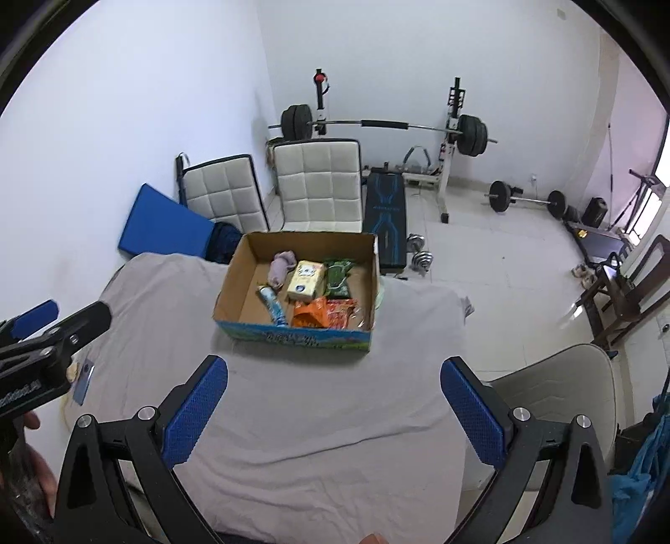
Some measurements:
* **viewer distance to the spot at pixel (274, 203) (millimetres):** 2086
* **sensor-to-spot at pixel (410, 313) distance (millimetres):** 585
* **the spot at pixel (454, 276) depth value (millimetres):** 1508
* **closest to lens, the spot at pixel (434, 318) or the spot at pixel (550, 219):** spot at pixel (434, 318)
